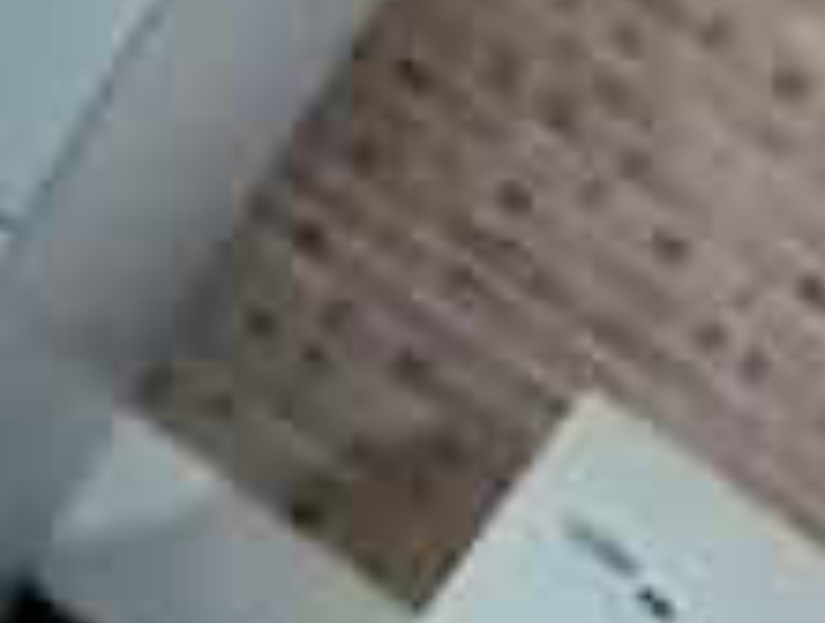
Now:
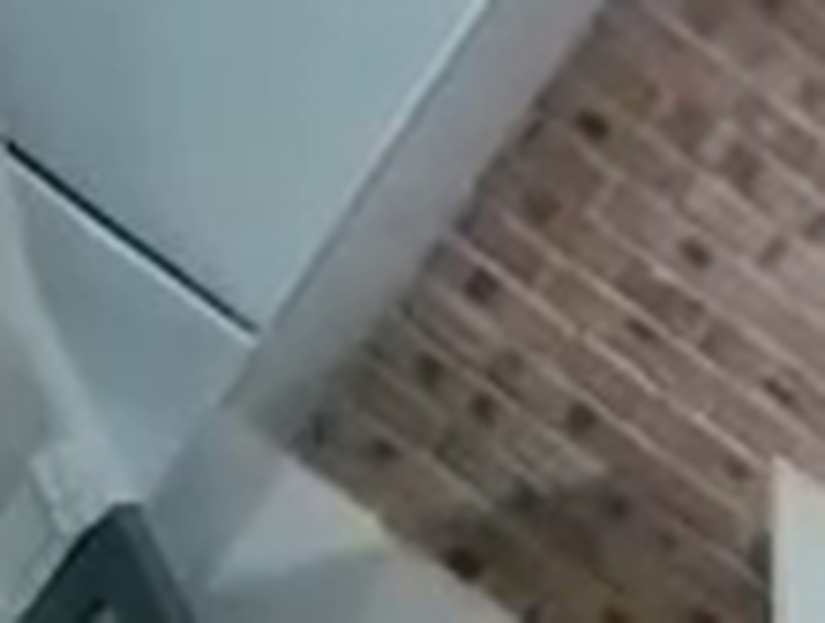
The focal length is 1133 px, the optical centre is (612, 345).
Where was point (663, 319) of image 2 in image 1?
[487, 263]
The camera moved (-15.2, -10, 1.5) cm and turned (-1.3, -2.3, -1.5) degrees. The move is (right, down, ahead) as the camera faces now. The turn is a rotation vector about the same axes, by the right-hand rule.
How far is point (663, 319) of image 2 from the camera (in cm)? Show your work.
In image 1: (487, 263)
Lens distortion: small
Corrected for the turn = (487, 263) rotated by (1.3, 2.3, 1.5) degrees = (535, 235)
Parallax in x = 535 − 663 = -128 px
Pixels from centre = 535 − 612 = -77 px
Depth = (focal length × move right − pixels from centre × move ahead) / parallax = (1133 × (-15.2) − (-77) × 1.5) / (-128) = (-17221.6 − (-115.5)) / (-128) = -17106.1 / (-128) = 133.6 cm
